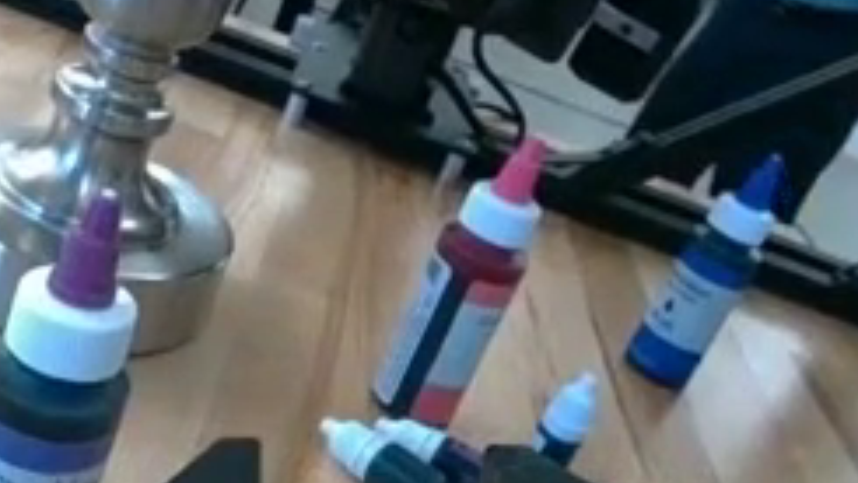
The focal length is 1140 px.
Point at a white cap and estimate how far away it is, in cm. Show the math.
Location: (64, 341)
Opposite edges: (13, 312), (127, 344)
Size in pixels = sqrt((127 - 13)**2 + (344 - 312)**2) = 118 px
Physical size ~ 2.6 cm
Depth = focal length * physical size / size in pixels = 1140 * 2.6 / 118 = 25.1 cm
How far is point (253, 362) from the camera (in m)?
0.44
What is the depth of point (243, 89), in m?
0.74
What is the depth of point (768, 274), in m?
0.76
